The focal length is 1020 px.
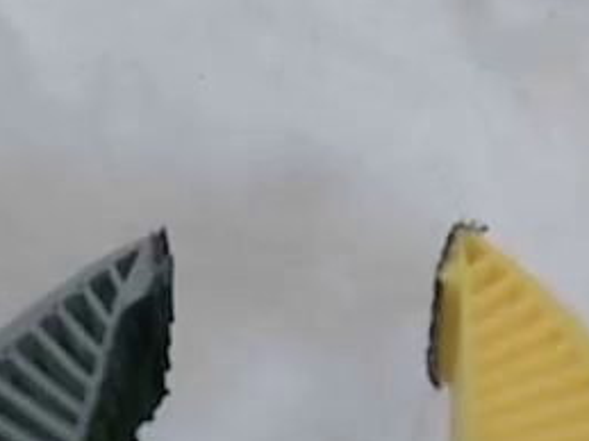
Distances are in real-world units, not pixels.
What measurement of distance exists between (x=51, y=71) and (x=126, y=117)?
0.54 inches

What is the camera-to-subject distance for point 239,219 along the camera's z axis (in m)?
0.15

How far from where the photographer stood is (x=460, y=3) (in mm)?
143

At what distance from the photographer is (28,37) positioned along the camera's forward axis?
0.15 metres

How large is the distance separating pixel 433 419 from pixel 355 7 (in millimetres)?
61

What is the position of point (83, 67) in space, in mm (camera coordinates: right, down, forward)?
(-32, -23, 152)

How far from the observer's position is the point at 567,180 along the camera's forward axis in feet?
0.48

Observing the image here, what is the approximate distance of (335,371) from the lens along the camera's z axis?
155 millimetres

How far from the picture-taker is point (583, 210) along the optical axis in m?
0.15

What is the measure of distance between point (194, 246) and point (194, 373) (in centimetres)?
2.0

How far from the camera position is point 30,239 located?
0.520 ft

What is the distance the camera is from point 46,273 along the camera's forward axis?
15.9 cm

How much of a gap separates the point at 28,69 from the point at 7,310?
0.124 ft

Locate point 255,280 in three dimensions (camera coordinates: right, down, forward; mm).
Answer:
(-6, 9, 155)

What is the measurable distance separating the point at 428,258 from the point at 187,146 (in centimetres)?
3.9

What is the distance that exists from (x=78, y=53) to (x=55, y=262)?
33mm

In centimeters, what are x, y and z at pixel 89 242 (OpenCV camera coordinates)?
(-3.1, 0.3, 15.7)

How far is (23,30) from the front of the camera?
15.3 cm
